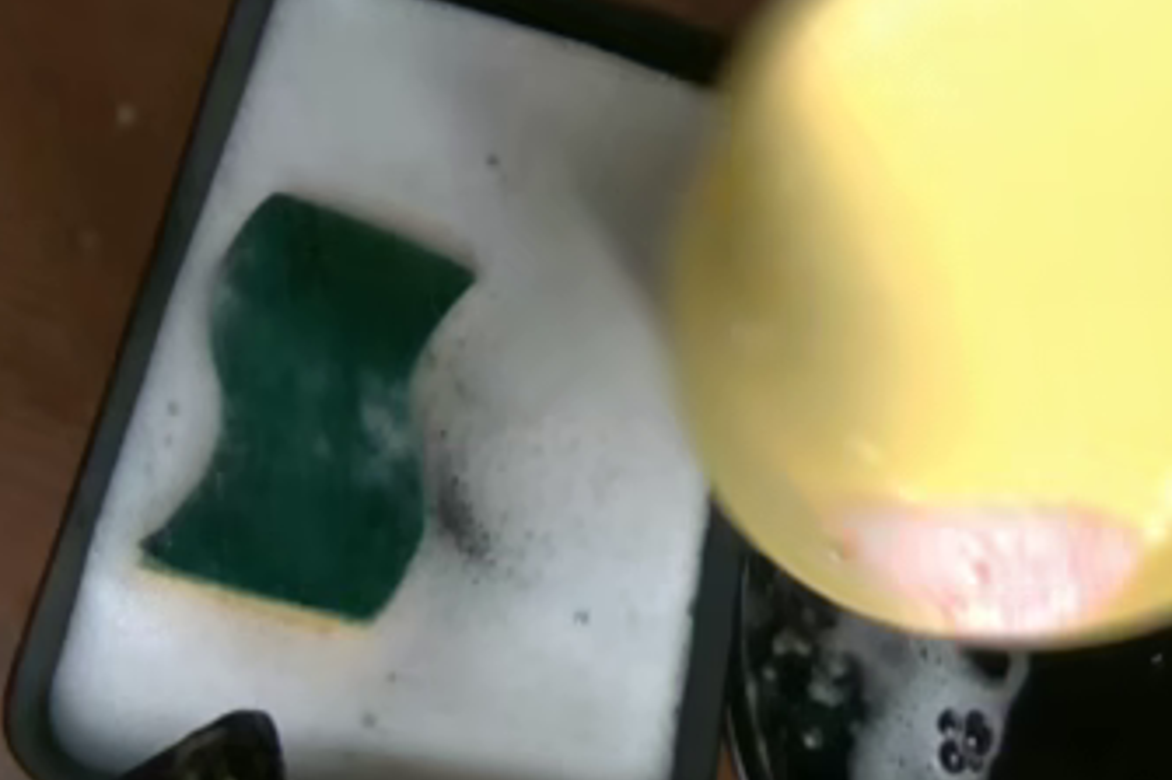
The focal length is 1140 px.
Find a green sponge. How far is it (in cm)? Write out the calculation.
Pixel: (327, 410)
Edge pixels: (267, 596), (371, 225)
Span in the image = √((371 − 267)² + (596 − 225)²) = 385 px
Physical span ≈ 11.1 cm
Depth = focal length × physical span / span in the image = 1140 × 11.1 / 385 = 32.9 cm
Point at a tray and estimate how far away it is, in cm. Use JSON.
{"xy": [592, 550], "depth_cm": 36.3}
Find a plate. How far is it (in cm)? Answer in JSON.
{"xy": [1100, 201], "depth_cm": 23.8}
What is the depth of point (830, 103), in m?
0.216
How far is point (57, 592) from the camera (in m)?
0.303
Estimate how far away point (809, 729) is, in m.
0.382
